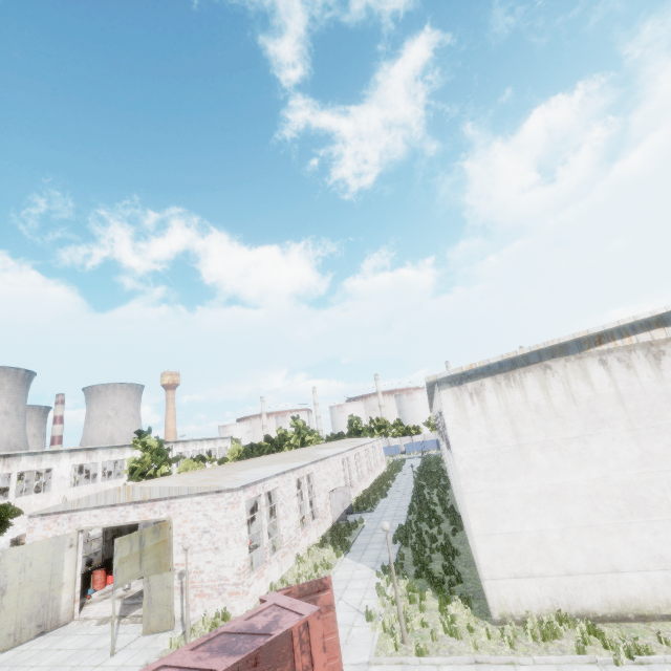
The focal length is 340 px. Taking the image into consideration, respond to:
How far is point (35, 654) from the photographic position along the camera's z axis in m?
13.5

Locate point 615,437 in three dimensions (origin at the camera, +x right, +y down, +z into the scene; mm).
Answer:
(9267, 3378, 11086)

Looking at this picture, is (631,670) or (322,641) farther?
(631,670)

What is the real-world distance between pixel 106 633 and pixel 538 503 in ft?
60.1

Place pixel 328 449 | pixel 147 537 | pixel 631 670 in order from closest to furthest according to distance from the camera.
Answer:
pixel 631 670, pixel 147 537, pixel 328 449

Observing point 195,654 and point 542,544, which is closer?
point 195,654

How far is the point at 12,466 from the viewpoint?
35312 millimetres

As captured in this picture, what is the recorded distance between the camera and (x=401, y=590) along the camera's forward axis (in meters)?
14.0

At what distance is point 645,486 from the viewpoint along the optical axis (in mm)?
10586

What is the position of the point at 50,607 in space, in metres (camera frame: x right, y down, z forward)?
(-13.13, 12.55, 15.48)

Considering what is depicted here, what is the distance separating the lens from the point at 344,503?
26812 millimetres

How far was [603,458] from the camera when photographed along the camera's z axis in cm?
1104

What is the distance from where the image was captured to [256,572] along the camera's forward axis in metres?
15.5

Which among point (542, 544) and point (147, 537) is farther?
point (147, 537)

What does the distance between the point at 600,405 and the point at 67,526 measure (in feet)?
81.0

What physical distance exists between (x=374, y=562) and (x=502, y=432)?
1069cm

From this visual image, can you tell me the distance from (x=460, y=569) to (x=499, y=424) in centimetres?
795

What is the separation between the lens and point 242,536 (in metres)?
15.1

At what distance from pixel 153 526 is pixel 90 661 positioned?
445 centimetres

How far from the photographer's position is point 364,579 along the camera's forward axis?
15688 millimetres

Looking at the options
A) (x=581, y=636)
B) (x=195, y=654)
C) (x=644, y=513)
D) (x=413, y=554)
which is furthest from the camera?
(x=413, y=554)

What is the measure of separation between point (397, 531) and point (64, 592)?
1753 cm

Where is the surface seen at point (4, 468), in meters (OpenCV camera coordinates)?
(-34.20, 13.71, 34.69)
